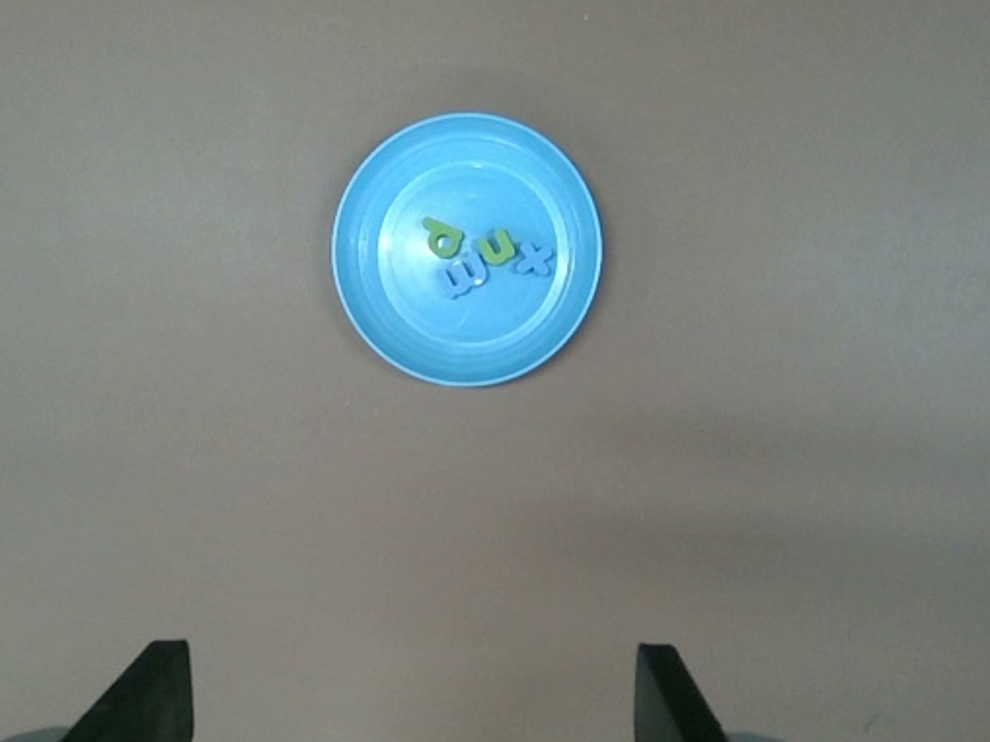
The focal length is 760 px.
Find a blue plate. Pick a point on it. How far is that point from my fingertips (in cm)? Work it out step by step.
Where the fingertips would meet: pixel (412, 687), depth ≈ 16.4 cm
Blue plate: pixel (468, 228), depth ≈ 57.5 cm
Ahead = object depth - fingertip depth = 57.5 - 16.4 = 41.1 cm
Right of the fingertips ≈ 1.7 cm
Down from the fingertips ≈ -19.4 cm
Total distance = √(ahead² + right² + down²) = √(41.1² + 1.7² + (-19.4)²) = 45.5 cm
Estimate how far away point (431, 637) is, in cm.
62.1
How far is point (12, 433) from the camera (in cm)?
61.8
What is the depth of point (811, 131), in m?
0.559
